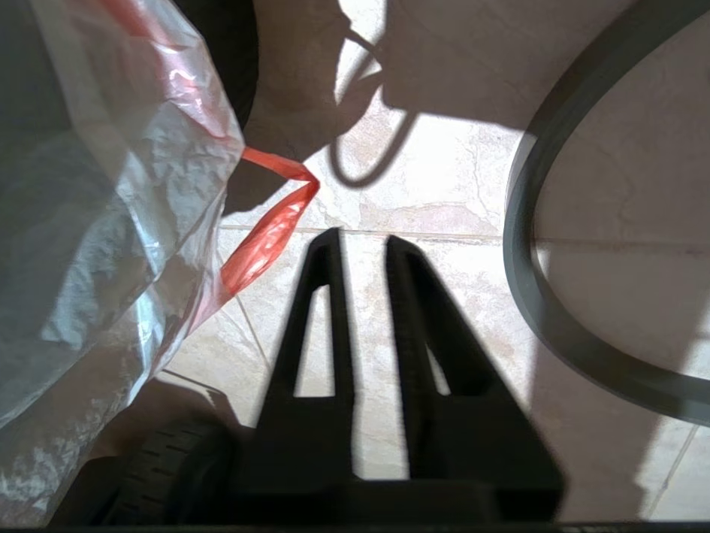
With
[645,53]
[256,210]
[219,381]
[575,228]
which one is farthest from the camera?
[219,381]

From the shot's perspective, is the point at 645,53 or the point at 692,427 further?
the point at 692,427

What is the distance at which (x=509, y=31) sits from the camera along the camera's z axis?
7.69 inches

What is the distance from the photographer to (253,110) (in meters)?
0.255

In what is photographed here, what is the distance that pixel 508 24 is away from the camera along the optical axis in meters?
0.193

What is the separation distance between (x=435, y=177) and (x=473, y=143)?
27 mm

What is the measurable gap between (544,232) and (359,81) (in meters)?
0.119

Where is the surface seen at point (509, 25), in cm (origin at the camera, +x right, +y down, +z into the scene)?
(6.1, -9.5, 19.3)

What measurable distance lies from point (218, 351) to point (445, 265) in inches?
9.06

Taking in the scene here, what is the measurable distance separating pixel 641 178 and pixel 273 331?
0.267m

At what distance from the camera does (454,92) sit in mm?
218

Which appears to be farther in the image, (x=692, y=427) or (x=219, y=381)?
(x=219, y=381)

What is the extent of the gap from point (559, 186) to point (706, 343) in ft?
0.419

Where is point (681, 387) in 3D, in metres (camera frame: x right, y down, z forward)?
(0.186, 0.069, 0.286)

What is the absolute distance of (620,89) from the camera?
19.6 cm

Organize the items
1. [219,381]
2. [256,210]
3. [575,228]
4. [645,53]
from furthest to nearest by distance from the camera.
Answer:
[219,381] > [256,210] > [575,228] > [645,53]

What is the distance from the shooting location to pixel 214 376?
0.451m

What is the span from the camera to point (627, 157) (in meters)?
0.213

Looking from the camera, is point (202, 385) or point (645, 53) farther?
point (202, 385)

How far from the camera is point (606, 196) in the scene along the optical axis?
8.95 inches

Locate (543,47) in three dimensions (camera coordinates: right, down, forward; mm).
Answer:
(75, -87, 196)

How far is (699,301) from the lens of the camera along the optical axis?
0.826 feet

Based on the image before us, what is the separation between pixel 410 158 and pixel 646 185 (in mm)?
106
